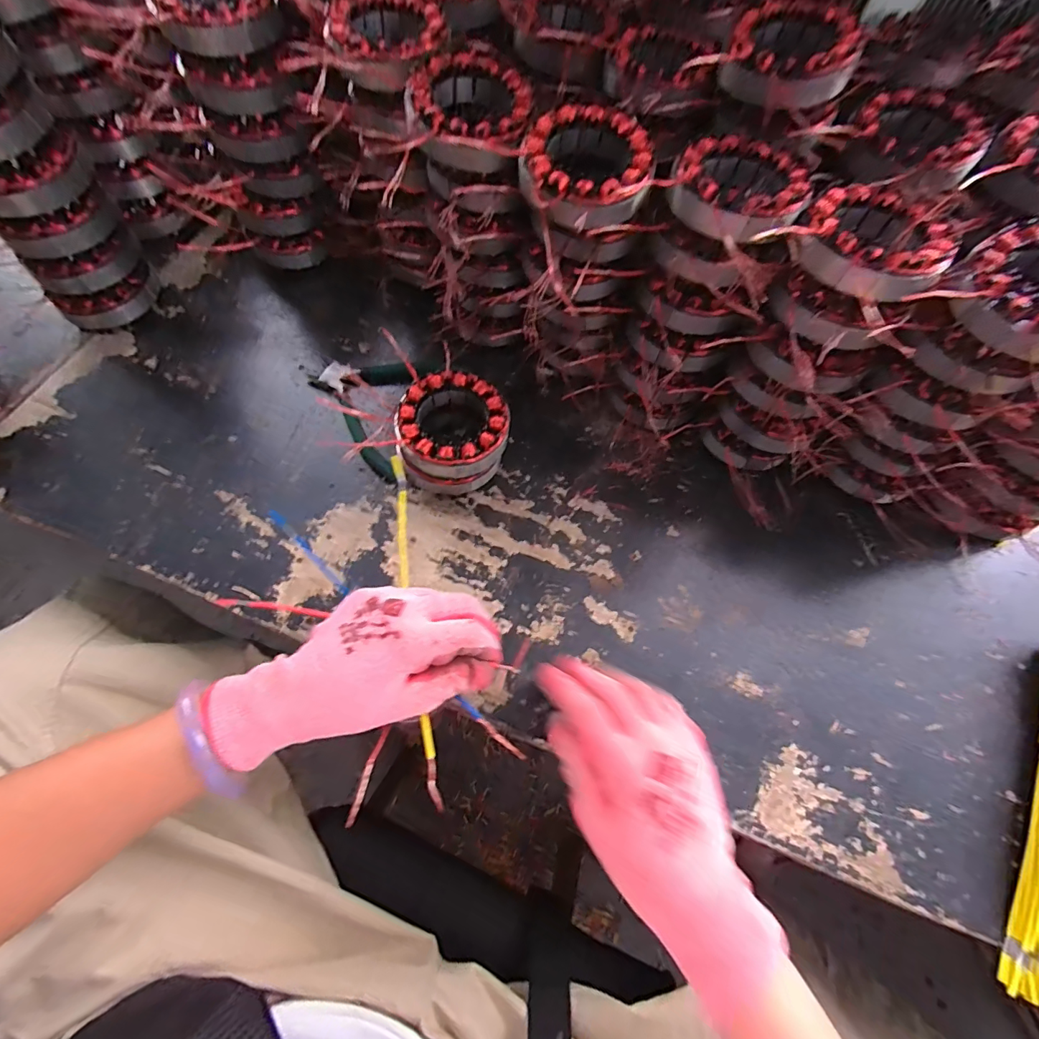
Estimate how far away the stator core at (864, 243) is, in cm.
28.5
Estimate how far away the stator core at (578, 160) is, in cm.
30.4
